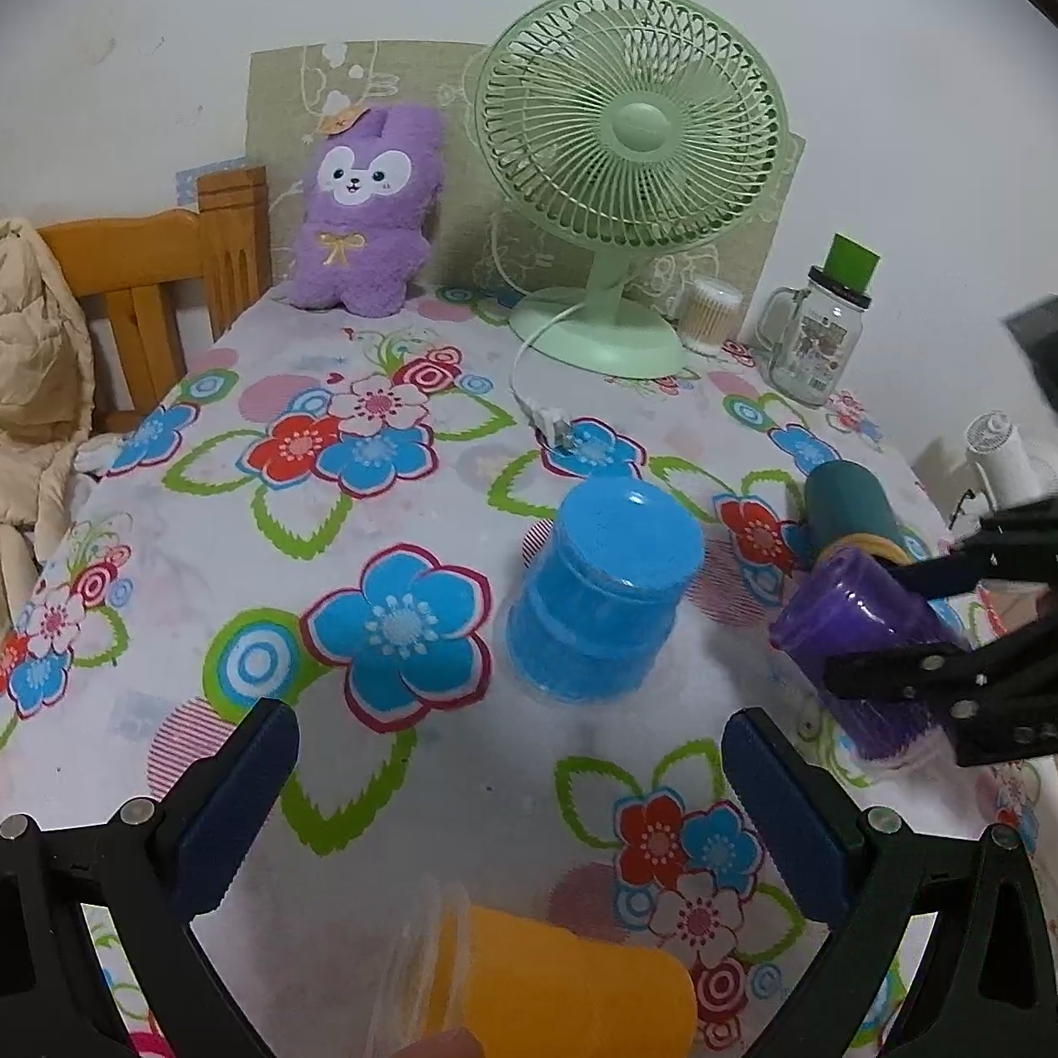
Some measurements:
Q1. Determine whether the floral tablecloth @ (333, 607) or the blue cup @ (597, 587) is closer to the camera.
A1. the blue cup

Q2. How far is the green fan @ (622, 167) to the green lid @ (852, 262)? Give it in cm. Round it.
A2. around 28 centimetres

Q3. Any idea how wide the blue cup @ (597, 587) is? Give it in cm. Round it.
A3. around 6 centimetres

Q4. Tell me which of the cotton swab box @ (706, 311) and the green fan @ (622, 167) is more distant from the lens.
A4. the cotton swab box

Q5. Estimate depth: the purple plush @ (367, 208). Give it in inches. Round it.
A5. around 14 inches

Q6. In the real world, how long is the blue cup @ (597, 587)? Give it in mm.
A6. around 91 millimetres

